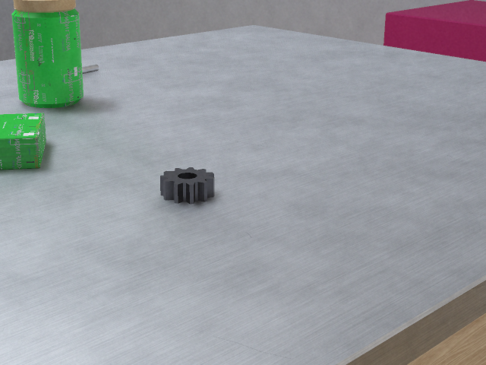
closer one (the jar at (48,52), the gear at (187,185)): the gear
pixel (166,175)-pixel (87,20) closer to camera: pixel (166,175)
pixel (457,291) z-depth: 50.5 centimetres
camera depth of pixel (305,7): 366.4 centimetres
